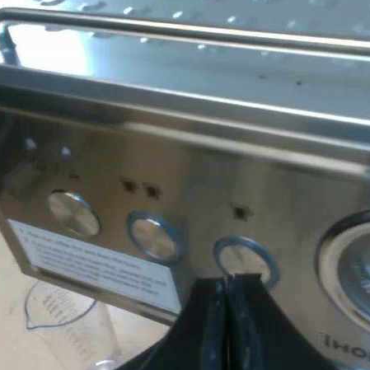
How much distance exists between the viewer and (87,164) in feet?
0.49

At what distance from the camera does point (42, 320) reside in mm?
350

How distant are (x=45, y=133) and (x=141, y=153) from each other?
0.03 metres

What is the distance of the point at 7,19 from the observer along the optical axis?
0.15m

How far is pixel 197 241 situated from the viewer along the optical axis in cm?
14.7

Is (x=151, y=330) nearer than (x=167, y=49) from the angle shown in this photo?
No

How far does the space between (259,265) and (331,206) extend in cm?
3.3

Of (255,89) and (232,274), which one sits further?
(232,274)

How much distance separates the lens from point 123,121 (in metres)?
0.13

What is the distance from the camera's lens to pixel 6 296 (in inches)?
20.12

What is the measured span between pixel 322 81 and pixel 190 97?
0.104 feet

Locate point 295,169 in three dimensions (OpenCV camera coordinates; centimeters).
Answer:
(2.5, -0.4, 11.5)

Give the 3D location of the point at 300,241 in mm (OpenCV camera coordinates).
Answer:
(30, 15, 127)

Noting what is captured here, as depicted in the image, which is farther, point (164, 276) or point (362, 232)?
point (164, 276)

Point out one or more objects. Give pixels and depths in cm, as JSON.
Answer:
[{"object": "round button", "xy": [242, 255], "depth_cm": 14.1}, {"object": "espresso machine", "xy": [282, 168], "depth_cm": 11.7}]

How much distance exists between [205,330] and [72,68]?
82 mm

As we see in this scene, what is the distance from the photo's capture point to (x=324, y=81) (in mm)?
118

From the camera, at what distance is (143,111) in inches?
5.05
